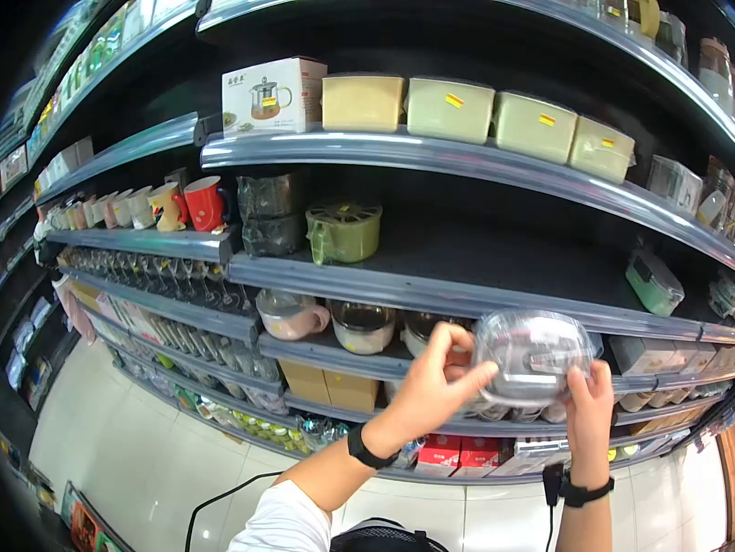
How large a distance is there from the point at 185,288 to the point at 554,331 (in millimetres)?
931

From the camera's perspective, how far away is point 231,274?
550 mm

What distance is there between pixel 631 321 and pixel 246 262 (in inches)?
32.78

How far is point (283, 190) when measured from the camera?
1.647 ft

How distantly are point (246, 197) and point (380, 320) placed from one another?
0.396 meters

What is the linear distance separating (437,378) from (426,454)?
1018 mm

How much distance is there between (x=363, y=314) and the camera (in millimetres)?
657

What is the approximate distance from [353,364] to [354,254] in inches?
10.97

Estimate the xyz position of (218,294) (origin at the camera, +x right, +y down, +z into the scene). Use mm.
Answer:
(-448, 49, 758)

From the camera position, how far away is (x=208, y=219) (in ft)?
1.760

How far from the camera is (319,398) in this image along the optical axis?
823 mm

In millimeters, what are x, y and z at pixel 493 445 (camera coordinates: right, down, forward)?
(537, 752, 996)

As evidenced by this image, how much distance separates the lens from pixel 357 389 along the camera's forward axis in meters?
0.747

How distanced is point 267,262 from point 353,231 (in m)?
0.182

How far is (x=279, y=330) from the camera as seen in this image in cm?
64.3

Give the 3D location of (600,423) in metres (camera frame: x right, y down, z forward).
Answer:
(0.276, 0.179, 0.218)

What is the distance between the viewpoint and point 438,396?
0.267 metres

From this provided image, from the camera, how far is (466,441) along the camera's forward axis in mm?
1037
